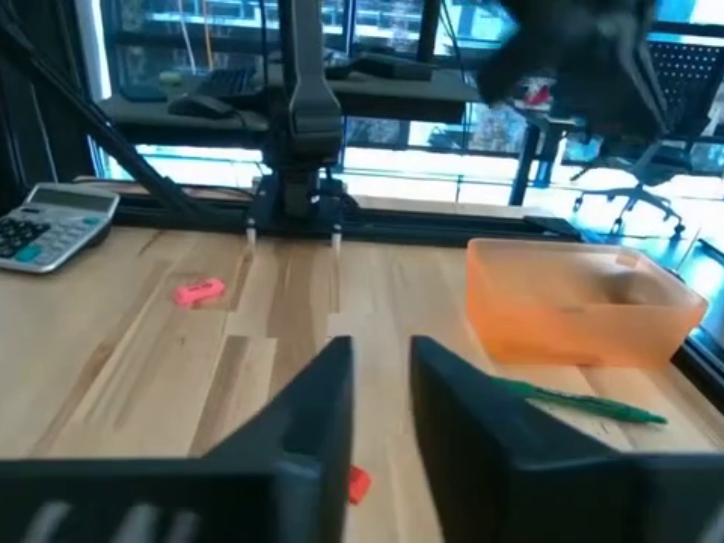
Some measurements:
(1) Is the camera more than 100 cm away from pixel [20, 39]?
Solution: No
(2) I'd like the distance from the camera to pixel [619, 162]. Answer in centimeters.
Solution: 338.9 cm
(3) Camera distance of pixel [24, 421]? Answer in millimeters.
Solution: 314 mm
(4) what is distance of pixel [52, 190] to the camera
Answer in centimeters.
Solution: 57.1 cm
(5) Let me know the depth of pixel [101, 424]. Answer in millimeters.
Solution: 320 mm
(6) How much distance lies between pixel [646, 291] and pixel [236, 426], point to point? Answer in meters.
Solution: 0.414 m
